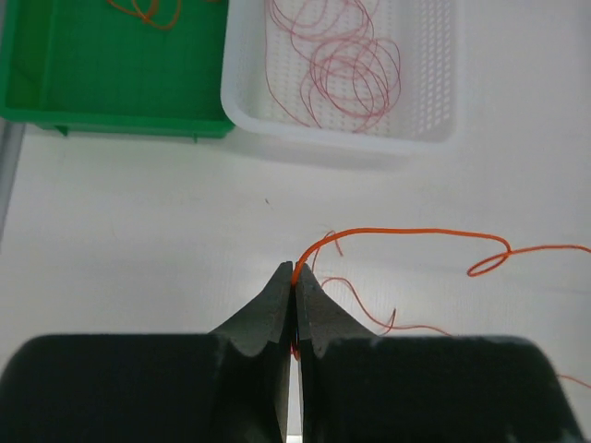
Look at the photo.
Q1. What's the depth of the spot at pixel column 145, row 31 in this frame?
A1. 46 cm

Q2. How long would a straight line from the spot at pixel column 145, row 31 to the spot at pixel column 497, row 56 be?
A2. 51 cm

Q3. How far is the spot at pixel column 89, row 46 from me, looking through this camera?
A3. 45 cm

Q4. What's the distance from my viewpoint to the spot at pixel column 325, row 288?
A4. 45 cm

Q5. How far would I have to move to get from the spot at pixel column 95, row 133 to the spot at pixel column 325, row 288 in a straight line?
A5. 34 cm

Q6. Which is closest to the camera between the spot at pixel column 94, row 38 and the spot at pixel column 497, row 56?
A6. The spot at pixel column 94, row 38

